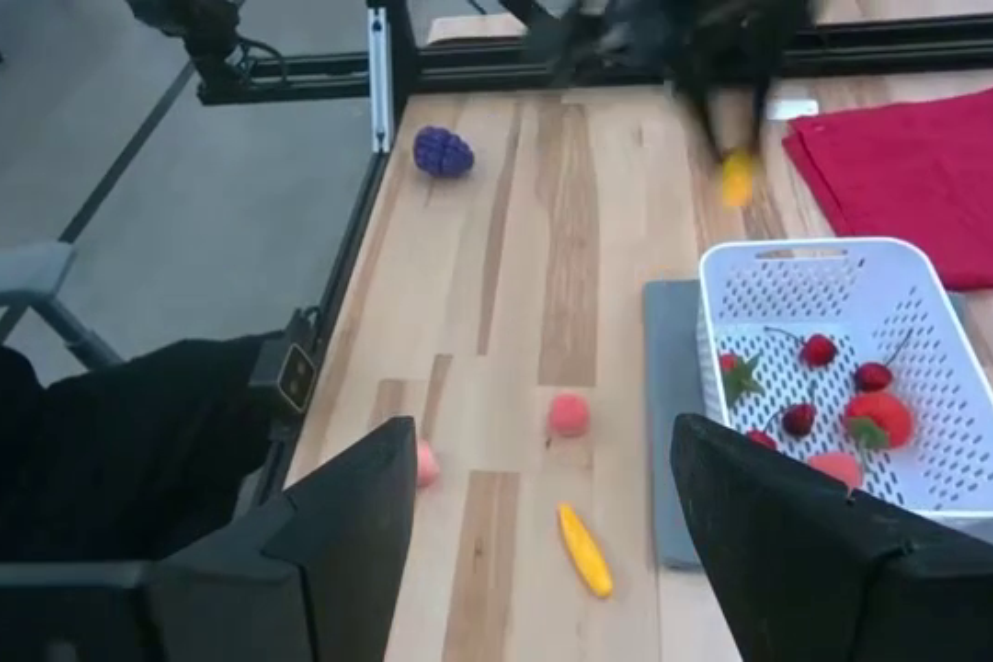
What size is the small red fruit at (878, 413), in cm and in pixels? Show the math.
Physical size ≈ 3.8 cm
Edge pixels: (878, 392), (878, 449)
Size in the image = 449 - 392 = 57 px
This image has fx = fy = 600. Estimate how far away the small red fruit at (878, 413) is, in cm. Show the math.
Distance from the camera = focal length · physical size / size in the image = 600 · 3.8 / 57 = 40.0 cm
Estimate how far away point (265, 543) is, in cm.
6.2
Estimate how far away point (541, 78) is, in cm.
70.1
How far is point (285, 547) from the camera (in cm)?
6.1
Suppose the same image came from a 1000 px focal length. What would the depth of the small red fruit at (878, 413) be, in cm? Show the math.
Distance from the camera = focal length · physical size / size in the image = 1000 · 3.8 / 57 = 66.7 cm
